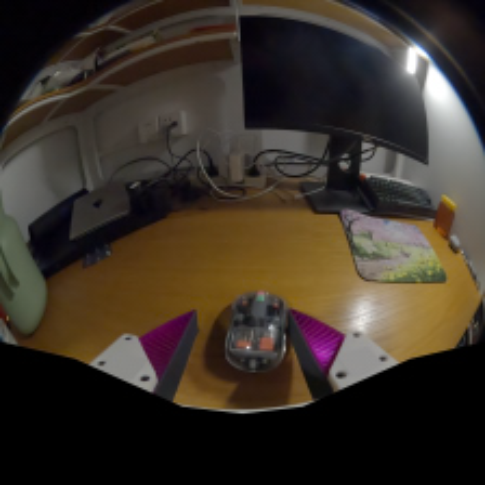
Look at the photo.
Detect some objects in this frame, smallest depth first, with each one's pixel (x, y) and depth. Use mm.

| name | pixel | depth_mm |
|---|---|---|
| silver laptop | [111, 202] | 397 |
| white power adapter | [237, 163] | 470 |
| white wall socket | [180, 118] | 494 |
| white wall socket | [148, 130] | 512 |

